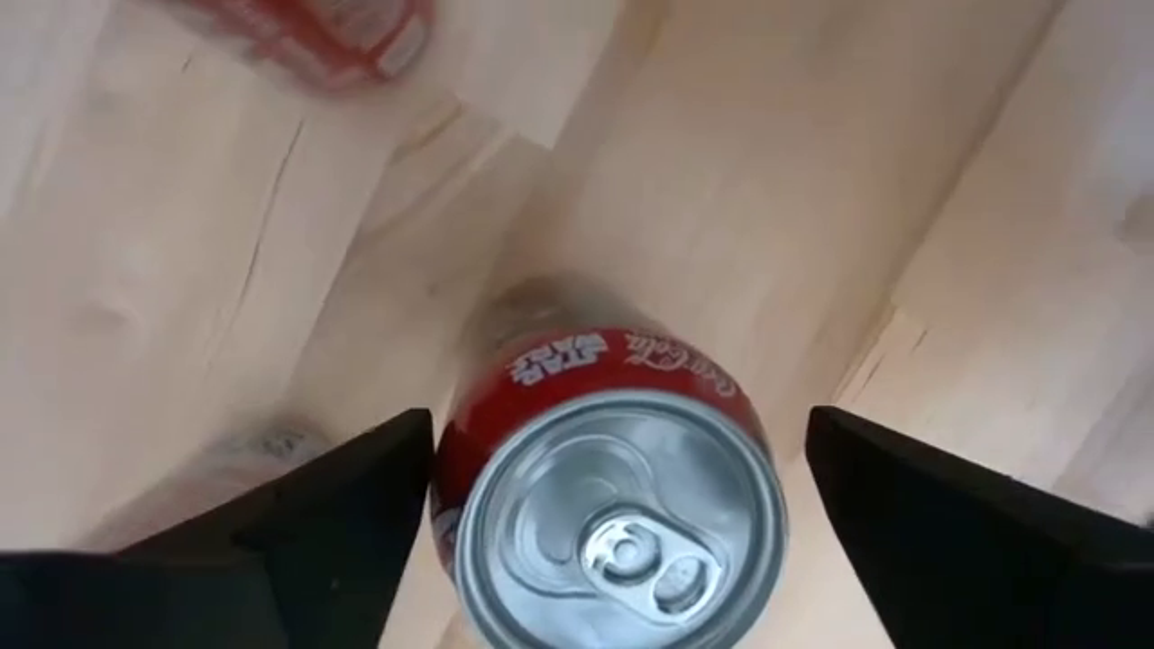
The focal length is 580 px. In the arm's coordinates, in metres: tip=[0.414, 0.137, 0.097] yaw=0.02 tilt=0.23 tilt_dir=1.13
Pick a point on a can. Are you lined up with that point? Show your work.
Can: pixel (610, 503)
Spot straight below the gripper: (630, 425)
Offset right in the picture ≈ -0.006 m
Offset up in the picture ≈ -0.007 m
Picture right, in the arm's axes = (cos(yaw), sin(yaw)) = (cos(0.02), sin(0.02)) = (1.000, 0.020)
Picture up, in the arm's axes = (-sin(yaw), cos(yaw)) = (-0.020, 1.000)
Move = offset right · picture right + offset up · picture up = -0.006 · (1.000, 0.020) + (-0.007) · (-0.020, 1.000) = (-0.006, -0.007) m
Goal = tip + move = (0.414, 0.137) + (-0.006, -0.007) = (0.408, 0.130) m
Length of the move = √((-0.006)² + (-0.007)²) = 0.009 m
Lined up (within 0.02 m)? 0.009 < 0.02, so yes
